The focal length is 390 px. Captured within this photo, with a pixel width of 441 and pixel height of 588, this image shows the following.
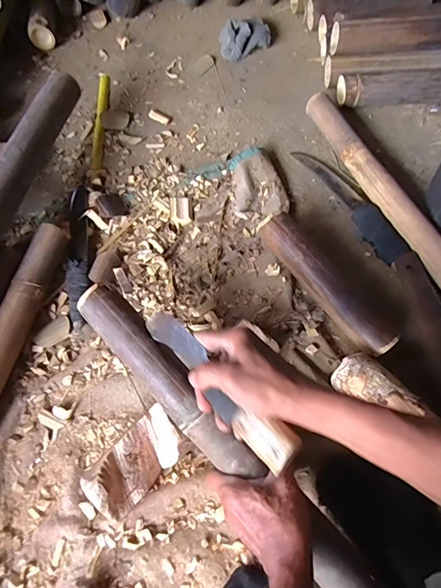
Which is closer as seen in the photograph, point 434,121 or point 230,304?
point 230,304

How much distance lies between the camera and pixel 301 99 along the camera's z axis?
79.0 cm

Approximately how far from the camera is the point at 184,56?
84.7cm

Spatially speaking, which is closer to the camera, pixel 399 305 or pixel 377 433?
pixel 377 433

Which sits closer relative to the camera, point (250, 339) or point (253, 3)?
point (250, 339)

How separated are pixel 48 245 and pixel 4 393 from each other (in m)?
0.224

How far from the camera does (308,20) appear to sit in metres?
0.855

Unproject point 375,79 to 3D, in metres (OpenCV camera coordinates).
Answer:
(0.291, -0.401, 0.736)

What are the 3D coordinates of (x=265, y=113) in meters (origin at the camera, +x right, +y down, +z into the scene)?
(0.090, -0.358, 0.781)

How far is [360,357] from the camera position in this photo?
21.08 inches

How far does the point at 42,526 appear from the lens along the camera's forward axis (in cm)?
50.0

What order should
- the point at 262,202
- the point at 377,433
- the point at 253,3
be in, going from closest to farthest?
the point at 377,433 → the point at 262,202 → the point at 253,3

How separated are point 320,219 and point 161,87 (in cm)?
44.4

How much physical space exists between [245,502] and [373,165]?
1.814 feet

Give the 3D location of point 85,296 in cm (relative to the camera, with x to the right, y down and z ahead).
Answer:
(-17.5, 0.3, 51.0)

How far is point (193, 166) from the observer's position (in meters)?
0.732

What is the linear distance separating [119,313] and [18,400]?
0.705 ft

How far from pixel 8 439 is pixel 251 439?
36.4cm

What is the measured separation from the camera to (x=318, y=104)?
0.730m

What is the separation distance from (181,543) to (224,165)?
23.71 inches

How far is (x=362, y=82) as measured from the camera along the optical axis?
2.405 ft

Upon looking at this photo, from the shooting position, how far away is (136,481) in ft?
1.628

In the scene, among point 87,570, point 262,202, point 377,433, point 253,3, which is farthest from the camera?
point 253,3
